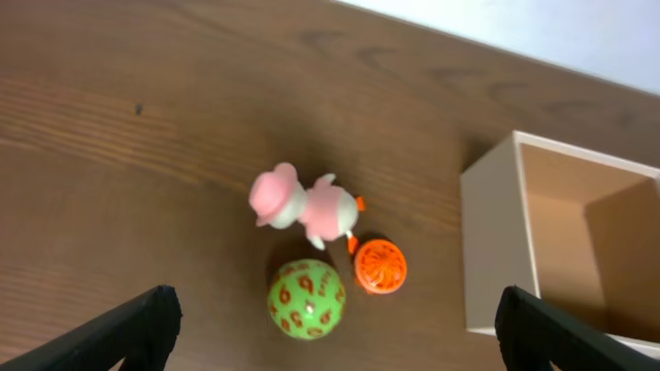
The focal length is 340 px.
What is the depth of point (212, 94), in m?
0.398
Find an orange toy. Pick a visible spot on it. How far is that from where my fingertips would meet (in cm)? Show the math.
Where the fingertips would meet: at (328, 304), depth ≈ 9.5 cm
Orange toy: at (382, 266), depth ≈ 32.8 cm
Forward = object depth − fingertip depth = 32.8 − 9.5 = 23.3 cm
Right of the fingertips ≈ 5.0 cm
Down from the fingertips ≈ 4.5 cm
Distance = √(forward² + right² + down²) = √(23.3² + 5.0² + 4.5²) = 24.3 cm
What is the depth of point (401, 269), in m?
0.332
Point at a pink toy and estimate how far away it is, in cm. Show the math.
Location: (324, 207)
Edge pixels: (254, 184), (355, 222)
Span in pixels = √((355 − 254)² + (222 − 184)²) = 108 px
Real span ≈ 10.4 cm
Distance = focal length × real span ÷ span in pixels = 340 × 10.4 ÷ 108 = 32.7 cm
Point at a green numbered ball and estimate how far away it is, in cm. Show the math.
Location: (307, 293)
Edge pixels: (306, 260), (306, 339)
Span in pixels = 339 − 260 = 79 px
Real span ≈ 6.3 cm
Distance = focal length × real span ÷ span in pixels = 340 × 6.3 ÷ 79 = 27.1 cm
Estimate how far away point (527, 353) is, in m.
0.077
